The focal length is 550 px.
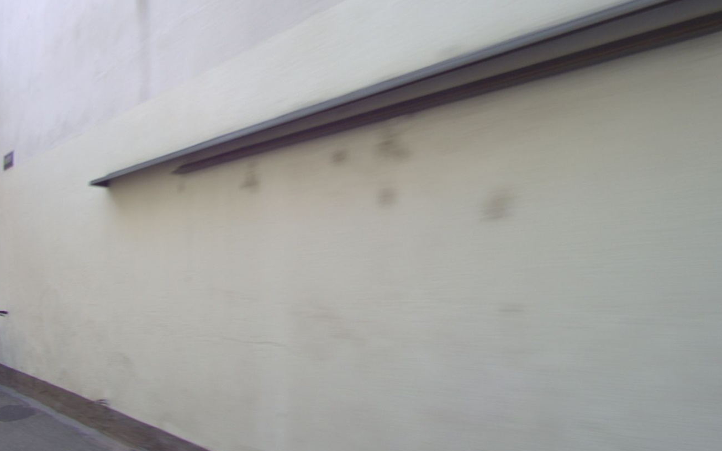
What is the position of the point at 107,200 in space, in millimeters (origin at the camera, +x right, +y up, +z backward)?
(-2326, 224, -4969)

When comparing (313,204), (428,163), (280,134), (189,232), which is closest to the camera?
(428,163)

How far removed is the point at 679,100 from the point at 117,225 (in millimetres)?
4311

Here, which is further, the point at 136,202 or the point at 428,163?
the point at 136,202

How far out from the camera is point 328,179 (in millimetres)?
3006

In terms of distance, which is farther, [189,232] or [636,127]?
[189,232]

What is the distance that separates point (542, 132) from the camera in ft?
7.15

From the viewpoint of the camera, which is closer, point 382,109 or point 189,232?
point 382,109

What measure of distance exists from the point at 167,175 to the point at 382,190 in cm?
218

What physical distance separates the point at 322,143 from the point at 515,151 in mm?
1138

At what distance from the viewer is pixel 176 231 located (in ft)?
13.4

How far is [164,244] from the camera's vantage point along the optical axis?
416 cm

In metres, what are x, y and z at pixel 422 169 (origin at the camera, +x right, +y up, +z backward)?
(0.28, 0.25, -2.60)

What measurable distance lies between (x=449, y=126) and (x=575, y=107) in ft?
1.78

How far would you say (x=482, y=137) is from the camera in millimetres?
2377

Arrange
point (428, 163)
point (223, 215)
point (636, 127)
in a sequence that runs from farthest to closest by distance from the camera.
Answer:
point (223, 215), point (428, 163), point (636, 127)

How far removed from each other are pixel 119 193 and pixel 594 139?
402 cm

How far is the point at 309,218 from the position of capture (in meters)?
3.10

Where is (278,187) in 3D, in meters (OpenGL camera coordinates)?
(-0.50, 0.22, -3.30)

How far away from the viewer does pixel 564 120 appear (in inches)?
85.3

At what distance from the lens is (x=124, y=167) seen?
468cm

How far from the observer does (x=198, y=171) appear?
3.89 metres

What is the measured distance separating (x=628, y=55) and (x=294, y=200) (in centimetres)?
182
